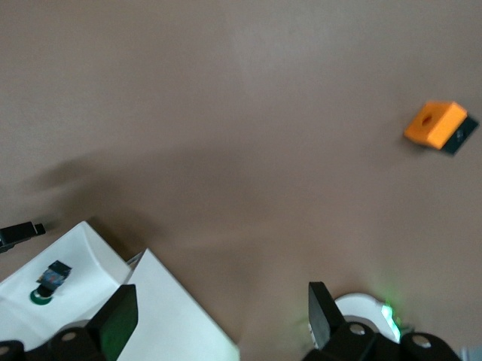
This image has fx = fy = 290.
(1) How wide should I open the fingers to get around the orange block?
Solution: Roughly 10.0 cm
